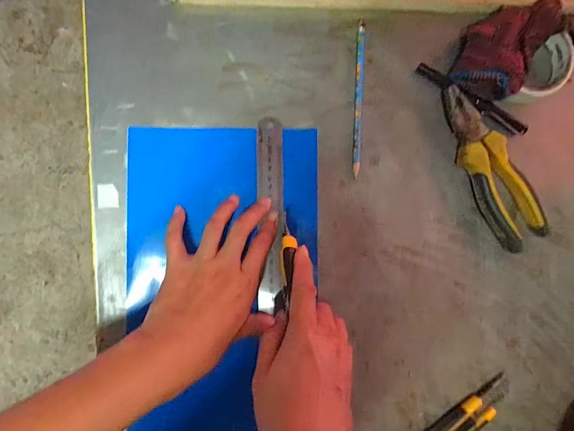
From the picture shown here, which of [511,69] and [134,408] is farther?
[511,69]

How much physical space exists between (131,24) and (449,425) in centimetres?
54.4

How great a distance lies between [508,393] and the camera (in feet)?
1.304

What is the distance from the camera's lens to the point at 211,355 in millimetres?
296

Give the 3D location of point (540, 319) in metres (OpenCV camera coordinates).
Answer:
(0.296, 0.122, 0.413)

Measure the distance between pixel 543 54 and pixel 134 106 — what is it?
0.471 m

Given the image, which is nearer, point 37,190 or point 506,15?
point 506,15

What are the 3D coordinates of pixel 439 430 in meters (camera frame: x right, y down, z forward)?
(0.166, 0.234, 0.383)

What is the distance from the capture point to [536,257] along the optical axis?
404 mm

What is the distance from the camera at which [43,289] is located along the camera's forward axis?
106.2 centimetres

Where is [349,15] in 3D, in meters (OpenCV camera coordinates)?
(0.067, -0.214, 0.377)

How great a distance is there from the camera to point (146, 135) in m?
0.366

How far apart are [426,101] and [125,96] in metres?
0.331

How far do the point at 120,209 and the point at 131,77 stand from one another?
140mm

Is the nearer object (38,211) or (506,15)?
(506,15)

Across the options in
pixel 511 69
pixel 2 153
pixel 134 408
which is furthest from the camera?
pixel 2 153

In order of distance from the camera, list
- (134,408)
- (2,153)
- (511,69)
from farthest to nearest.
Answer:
(2,153) → (511,69) → (134,408)

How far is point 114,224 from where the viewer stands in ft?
1.202

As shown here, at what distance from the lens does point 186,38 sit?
1.218 feet

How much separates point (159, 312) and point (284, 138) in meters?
0.212

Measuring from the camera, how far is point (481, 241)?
39.9cm

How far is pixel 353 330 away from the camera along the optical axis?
0.390 meters

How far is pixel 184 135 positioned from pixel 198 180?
0.049 metres
